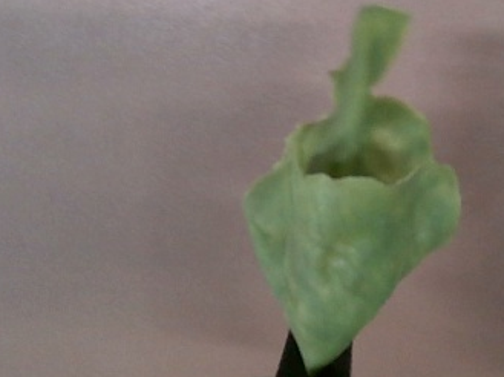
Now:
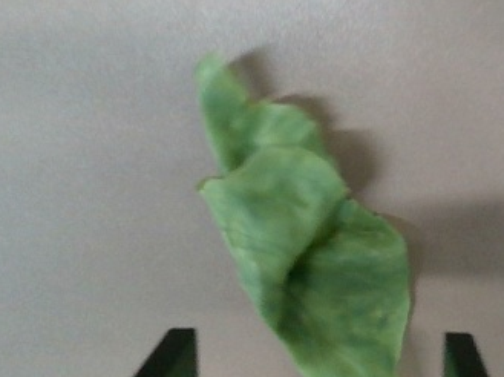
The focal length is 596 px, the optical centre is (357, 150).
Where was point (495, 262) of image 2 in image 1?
[209, 165]
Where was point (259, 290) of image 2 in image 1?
moved
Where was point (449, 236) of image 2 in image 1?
[174, 138]
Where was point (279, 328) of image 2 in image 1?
moved
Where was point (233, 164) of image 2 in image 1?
moved
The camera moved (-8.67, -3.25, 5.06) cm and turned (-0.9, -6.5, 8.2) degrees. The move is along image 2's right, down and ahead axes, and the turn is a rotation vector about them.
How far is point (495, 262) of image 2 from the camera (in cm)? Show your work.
In image 1: (209, 165)
Lens distortion: small
Without the rotation = (209, 165) rotated by (0.9, 6.5, -8.2) degrees = (282, 171)
Parallax in x = 282 - 495 = -213 px
Pixels from centre = 282 - 357 = -75 px
Depth = (focal length * move right - pixels from centre * move ahead) / parallax = (596 * (-8.67) - (-75) * 5.06) / (-213) = (-5167.32 - (-379.5)) / (-213) = -4787.82 / (-213) = 22.5 cm
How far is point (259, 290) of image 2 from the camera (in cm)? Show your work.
In image 1: it moved, so can't triangulate
Depth: about 20.6 cm
